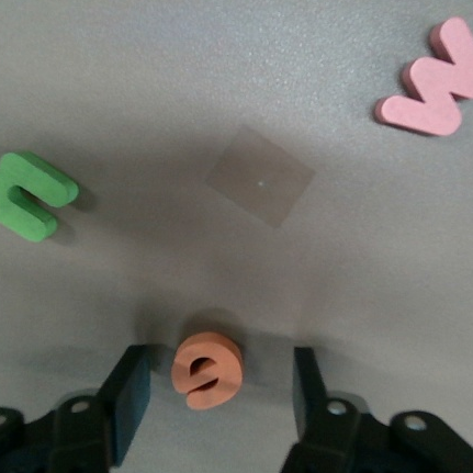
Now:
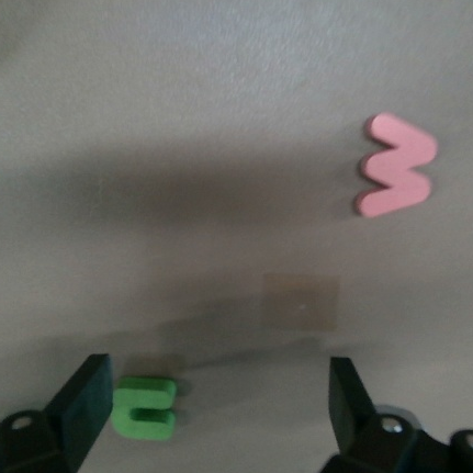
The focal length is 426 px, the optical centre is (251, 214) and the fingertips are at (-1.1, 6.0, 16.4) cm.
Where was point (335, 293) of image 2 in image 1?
[302, 188]
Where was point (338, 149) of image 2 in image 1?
[391, 38]
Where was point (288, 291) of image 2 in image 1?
[256, 157]
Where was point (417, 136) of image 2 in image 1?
out of view
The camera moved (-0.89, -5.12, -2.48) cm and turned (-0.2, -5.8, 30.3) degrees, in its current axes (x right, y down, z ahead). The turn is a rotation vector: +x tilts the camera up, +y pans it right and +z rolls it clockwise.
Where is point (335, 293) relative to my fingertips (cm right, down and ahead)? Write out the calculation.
Match in image 1: (302, 188)
Lens distortion: small
Without the rotation = (302, 188) rotated by (0.2, 5.8, -30.3) degrees = (323, 152)
Shift in y = 152 − 293 = -141 px
Pixels from centre = 152 − 214 = -62 px
Depth = (focal length × move down − pixels from centre × move ahead) ÷ shift = (426 × (-5.12) − (-62) × (-2.48)) ÷ (-141) = (-2181.12 − 153.76) ÷ (-141) = -2334.88 ÷ (-141) = 16.6 cm
Right of the camera = (x − centre x) × depth ÷ focal length = (335 − 251) × 16.6 ÷ 426 = 3.3 cm
Down from the camera = (y − centre y) × depth ÷ focal length = (293 − 214) × 16.6 ÷ 426 = 3.1 cm
Offset = (right, down, depth) − fingertips = (3.3, 3.1, 16.6) − (-1.1, 6.0, 16.4) = (4.4, -2.9, 0.2) cm
Between the fingers? no
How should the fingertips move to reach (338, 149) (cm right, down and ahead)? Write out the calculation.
Match in image 1: (391, 38)
Lens distortion: small
Without the rotation = (391, 38) rotated by (0.2, 5.8, -30.3) degrees = (325, -28)
Shift in y = -28 − 149 = -177 px
Pixels from centre = -28 − 214 = -242 px
Depth = (focal length × move down − pixels from centre × move ahead) ÷ shift = (426 × (-5.12) − (-242) × (-2.48)) ÷ (-177) = (-2181.12 − 600.16) ÷ (-177) = -2781.28 ÷ (-177) = 15.7 cm
Right of the camera = (x − centre x) × depth ÷ focal length = (338 − 251) × 15.7 ÷ 426 = 3.2 cm
Down from the camera = (y − centre y) × depth ÷ focal length = (149 − 214) × 15.7 ÷ 426 = -2.4 cm
Offset = (right, down, depth) − fingertips = (3.2, -2.4, 15.7) − (-1.1, 6.0, 16.4) = (4.3, -8.4, -0.7) cm
Between the fingers? no
